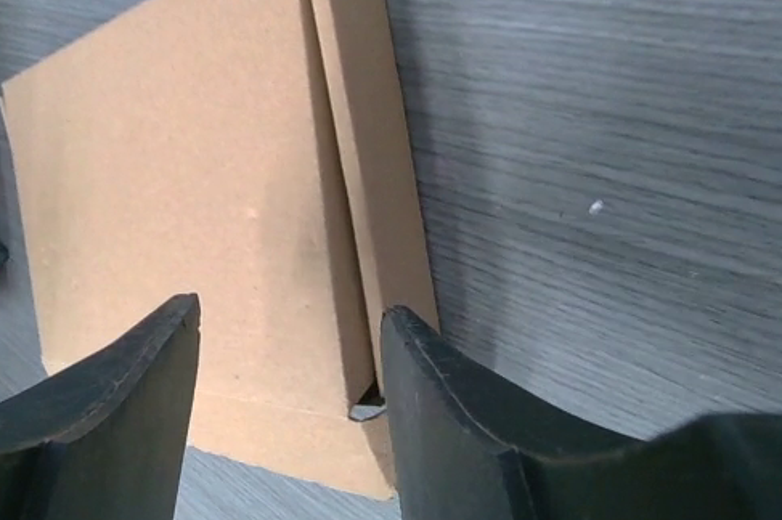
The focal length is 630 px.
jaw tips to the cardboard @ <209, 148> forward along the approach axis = 2.5 in
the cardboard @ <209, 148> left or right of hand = left
